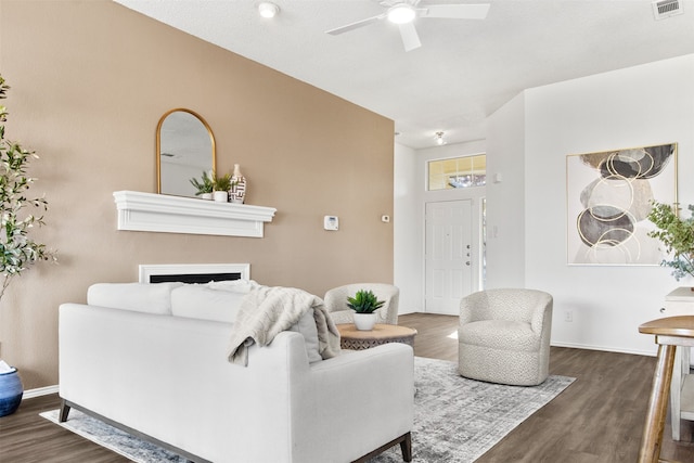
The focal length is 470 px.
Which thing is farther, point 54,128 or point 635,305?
point 635,305

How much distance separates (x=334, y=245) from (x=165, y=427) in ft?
12.2

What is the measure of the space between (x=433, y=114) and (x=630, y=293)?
3.24 meters

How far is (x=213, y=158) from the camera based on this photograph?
4.37m

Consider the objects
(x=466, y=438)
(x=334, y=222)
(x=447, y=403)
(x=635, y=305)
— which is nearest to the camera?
(x=466, y=438)

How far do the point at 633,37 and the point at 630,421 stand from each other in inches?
130

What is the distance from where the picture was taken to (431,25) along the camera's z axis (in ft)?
13.2

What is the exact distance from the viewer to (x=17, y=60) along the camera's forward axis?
321cm

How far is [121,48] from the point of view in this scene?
12.3ft

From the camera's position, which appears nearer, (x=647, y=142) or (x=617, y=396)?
(x=617, y=396)

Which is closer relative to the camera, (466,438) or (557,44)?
(466,438)

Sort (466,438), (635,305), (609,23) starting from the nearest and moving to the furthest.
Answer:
(466,438) < (609,23) < (635,305)

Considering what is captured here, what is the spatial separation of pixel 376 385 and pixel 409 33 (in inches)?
99.8

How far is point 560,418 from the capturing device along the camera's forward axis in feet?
9.60

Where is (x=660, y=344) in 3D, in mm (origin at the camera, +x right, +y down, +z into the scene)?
(1044, 375, 1576)

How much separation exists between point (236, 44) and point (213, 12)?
1.94ft

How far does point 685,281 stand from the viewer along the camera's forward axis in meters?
4.56

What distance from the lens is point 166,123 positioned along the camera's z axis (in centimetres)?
403

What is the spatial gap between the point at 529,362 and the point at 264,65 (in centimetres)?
374

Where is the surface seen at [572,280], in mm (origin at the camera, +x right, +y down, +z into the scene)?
(2473, 536, 5207)

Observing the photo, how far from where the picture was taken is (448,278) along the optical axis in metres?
8.02

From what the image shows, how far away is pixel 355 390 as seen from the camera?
1929 mm

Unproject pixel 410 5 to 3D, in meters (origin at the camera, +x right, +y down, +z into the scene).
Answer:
(0.41, -1.45, 3.06)
